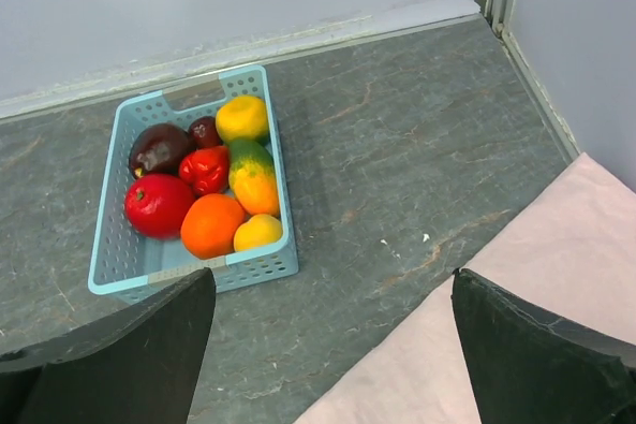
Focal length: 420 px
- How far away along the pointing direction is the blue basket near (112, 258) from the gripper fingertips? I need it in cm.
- 17.9 centimeters
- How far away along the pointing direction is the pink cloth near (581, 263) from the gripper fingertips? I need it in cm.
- 14.5 centimeters
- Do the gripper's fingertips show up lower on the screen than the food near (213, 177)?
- yes
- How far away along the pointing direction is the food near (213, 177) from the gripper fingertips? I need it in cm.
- 29.1 centimeters
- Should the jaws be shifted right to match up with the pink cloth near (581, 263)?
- yes
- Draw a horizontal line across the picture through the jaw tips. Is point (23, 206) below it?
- no
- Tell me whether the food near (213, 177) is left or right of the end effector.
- left
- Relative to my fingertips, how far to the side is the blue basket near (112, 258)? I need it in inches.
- 9.5 inches left
